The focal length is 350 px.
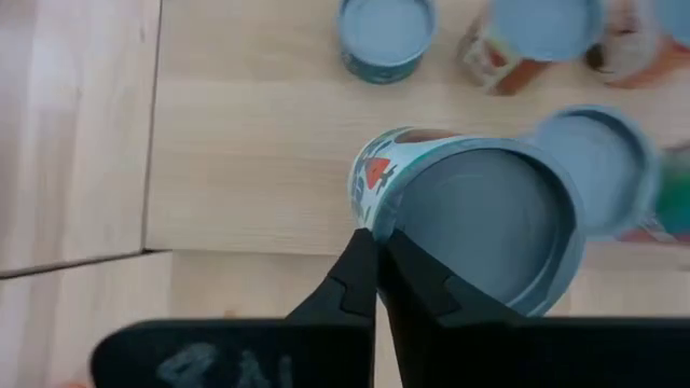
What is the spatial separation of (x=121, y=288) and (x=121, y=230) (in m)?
0.048

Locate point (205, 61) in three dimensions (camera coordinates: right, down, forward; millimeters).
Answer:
(-104, -99, 259)

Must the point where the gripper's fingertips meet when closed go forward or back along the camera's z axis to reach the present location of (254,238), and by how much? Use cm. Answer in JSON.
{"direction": "forward", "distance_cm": 13.7}

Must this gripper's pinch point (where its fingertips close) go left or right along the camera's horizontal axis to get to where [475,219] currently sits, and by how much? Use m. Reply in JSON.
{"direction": "right", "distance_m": 0.033}

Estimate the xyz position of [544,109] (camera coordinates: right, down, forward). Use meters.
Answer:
(0.146, -0.063, 0.254)

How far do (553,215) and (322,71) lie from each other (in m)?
0.191

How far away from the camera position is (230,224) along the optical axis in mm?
248

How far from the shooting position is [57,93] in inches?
12.03

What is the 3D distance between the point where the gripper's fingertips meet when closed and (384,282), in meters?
0.016

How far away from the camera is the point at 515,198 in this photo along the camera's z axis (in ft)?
0.382

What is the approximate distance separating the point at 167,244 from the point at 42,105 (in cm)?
19.0

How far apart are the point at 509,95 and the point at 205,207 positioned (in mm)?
234

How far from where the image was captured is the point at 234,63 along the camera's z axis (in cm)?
25.8

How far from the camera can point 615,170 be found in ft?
0.590

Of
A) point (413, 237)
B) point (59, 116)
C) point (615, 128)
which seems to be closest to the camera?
point (413, 237)

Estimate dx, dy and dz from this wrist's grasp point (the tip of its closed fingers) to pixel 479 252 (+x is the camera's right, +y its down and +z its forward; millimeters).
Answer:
(35, 1, 10)

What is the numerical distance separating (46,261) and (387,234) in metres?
0.326

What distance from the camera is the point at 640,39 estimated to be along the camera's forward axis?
21.1 cm

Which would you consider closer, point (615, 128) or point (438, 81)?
point (615, 128)

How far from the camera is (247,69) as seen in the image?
258 mm

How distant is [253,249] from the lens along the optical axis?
246 millimetres

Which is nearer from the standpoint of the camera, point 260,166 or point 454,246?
point 454,246

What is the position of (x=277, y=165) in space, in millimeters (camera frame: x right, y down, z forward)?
(-48, -22, 251)

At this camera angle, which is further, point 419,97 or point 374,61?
point 419,97

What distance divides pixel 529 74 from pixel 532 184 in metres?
0.137

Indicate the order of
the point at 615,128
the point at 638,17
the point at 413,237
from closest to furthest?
1. the point at 413,237
2. the point at 615,128
3. the point at 638,17

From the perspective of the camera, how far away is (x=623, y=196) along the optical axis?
0.587ft
